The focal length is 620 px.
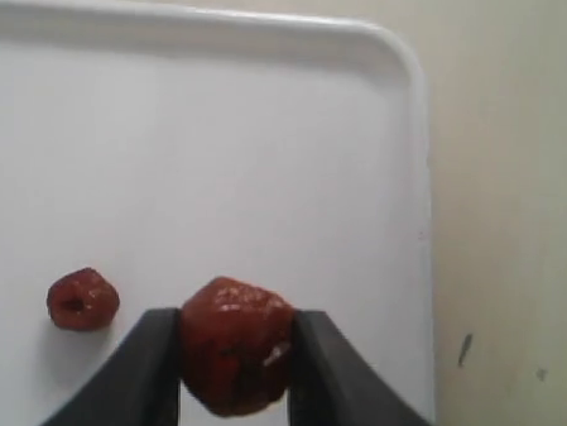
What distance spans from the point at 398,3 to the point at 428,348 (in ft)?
0.51

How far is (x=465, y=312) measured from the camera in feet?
0.88

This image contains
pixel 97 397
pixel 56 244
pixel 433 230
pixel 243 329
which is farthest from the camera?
pixel 433 230

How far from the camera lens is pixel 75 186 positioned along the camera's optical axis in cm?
25.3

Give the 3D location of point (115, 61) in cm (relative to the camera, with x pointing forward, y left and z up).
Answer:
(26.7, 7.4, 6.7)

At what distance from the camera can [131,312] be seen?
0.24 metres

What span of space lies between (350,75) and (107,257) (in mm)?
133

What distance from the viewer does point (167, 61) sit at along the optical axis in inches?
10.66

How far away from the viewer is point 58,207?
9.85 inches

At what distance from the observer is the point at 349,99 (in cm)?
27.9

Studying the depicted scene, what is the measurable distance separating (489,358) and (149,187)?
156 millimetres

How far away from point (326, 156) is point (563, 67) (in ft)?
0.40

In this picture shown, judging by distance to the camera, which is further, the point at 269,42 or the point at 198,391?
the point at 269,42

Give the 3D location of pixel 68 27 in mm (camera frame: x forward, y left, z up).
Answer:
(265, 94, 81)

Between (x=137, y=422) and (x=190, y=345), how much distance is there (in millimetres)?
37

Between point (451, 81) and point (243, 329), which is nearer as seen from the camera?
point (243, 329)

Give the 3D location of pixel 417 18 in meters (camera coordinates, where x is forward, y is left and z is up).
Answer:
(0.294, -0.062, 0.091)

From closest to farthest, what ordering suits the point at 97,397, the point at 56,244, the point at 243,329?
the point at 97,397 < the point at 243,329 < the point at 56,244

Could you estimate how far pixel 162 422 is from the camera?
96mm

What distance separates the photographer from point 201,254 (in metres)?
0.25

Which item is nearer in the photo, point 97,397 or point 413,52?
point 97,397

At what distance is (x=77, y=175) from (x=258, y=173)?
76 millimetres

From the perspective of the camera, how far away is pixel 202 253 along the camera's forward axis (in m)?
0.25
